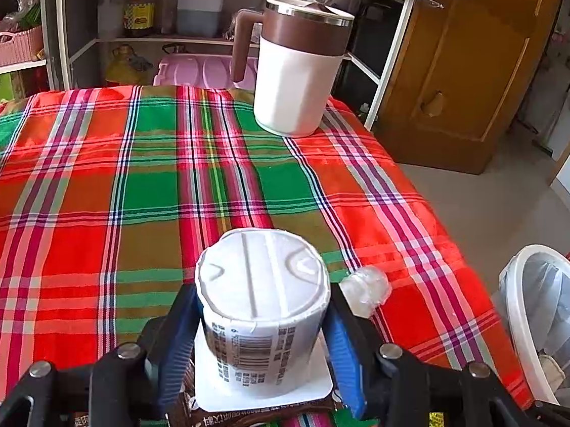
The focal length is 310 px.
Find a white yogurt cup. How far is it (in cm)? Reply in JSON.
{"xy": [263, 283], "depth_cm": 9.9}
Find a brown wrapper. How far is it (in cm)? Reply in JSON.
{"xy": [190, 425], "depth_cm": 11.5}
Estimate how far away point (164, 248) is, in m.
0.195
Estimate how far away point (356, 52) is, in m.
1.085
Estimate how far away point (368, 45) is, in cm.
100.6
